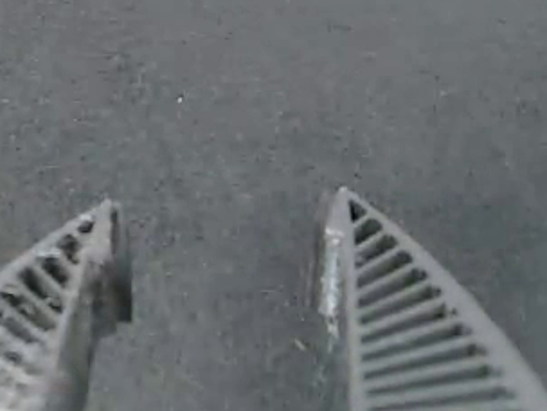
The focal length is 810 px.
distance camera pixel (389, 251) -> 11.9 cm.
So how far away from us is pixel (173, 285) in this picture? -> 20.4 cm.
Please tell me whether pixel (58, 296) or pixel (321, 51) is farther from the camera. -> Pixel (321, 51).
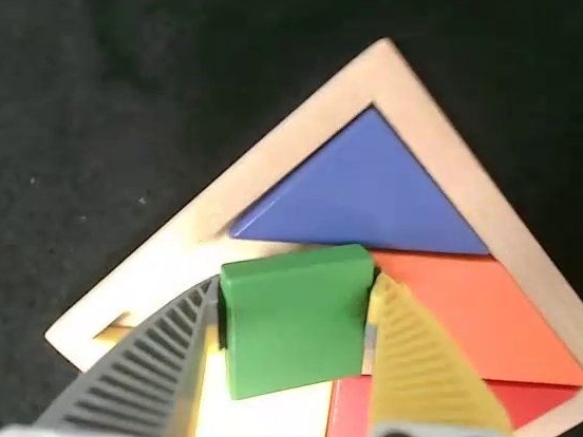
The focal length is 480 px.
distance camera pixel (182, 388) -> 8.9 cm.
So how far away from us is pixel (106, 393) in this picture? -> 8.4 cm.
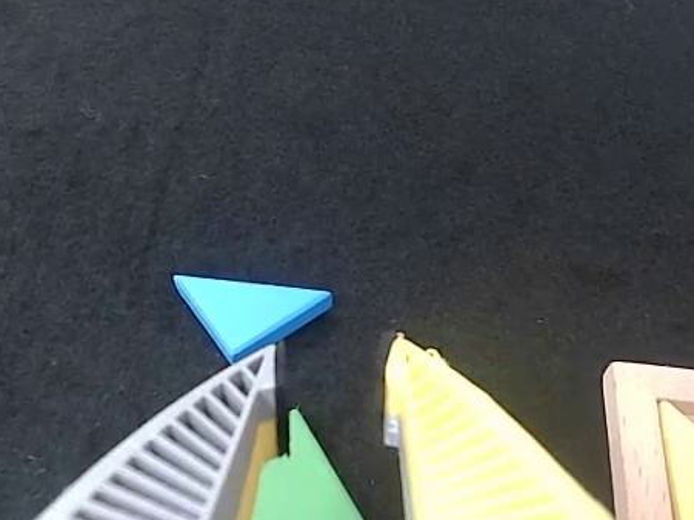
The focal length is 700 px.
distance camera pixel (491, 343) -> 17.5 cm.
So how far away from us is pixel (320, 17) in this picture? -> 25.3 cm.
